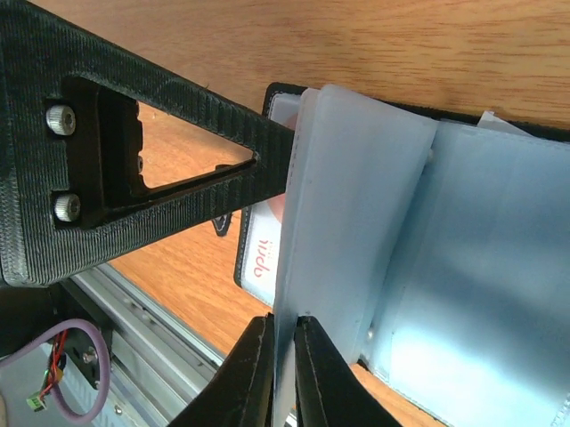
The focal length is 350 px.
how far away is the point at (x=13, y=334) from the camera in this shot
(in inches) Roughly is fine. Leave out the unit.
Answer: 12
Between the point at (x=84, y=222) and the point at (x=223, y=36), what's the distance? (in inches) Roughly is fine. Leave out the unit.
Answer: 5
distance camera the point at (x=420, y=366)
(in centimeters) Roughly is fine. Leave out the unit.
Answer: 12
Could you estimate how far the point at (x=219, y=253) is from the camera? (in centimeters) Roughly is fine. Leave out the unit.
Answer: 20
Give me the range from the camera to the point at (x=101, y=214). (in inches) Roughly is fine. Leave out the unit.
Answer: 4
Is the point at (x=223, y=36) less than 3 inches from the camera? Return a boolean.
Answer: false
